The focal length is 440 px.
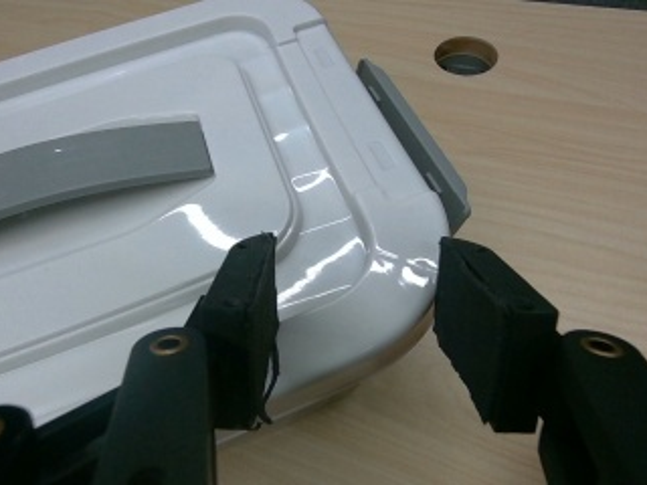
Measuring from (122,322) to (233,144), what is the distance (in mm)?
66

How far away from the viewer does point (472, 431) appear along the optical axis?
214mm

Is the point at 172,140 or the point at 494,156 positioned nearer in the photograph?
the point at 172,140

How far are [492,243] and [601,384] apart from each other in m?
0.22

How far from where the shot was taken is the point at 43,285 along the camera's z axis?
0.387 feet

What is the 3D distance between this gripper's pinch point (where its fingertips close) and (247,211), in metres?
0.03

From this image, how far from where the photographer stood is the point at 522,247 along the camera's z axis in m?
0.26

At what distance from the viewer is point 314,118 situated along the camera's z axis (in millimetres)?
140

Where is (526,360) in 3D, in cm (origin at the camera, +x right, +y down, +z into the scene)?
(3.3, 1.9, 7.1)

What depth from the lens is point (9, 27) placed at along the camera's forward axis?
0.45 m

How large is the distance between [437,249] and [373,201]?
2.1 centimetres

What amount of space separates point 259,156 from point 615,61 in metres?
0.34

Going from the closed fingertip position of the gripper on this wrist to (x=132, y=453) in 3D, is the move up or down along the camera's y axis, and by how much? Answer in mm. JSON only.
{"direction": "down", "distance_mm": 16}

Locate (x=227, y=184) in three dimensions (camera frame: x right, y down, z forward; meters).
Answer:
(-0.028, -0.017, 0.130)

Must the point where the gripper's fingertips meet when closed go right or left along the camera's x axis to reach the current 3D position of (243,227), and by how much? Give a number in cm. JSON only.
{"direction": "left", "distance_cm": 2.9}

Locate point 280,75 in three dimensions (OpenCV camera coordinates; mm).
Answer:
(-16, -63, 165)

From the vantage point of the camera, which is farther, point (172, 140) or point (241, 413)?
point (172, 140)

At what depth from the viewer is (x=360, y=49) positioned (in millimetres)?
374

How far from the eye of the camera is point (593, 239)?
261 millimetres

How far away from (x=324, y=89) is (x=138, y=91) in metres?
0.07

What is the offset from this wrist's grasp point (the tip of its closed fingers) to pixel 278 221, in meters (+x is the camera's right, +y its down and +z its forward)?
(-0.020, -0.012, 0.004)

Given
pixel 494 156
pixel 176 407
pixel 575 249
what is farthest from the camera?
pixel 494 156

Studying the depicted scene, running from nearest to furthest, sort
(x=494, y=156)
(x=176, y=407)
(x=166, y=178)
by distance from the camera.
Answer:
1. (x=176, y=407)
2. (x=166, y=178)
3. (x=494, y=156)

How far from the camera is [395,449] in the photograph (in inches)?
8.40

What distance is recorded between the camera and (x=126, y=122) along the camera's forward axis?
162 millimetres

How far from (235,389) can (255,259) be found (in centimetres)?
2.4
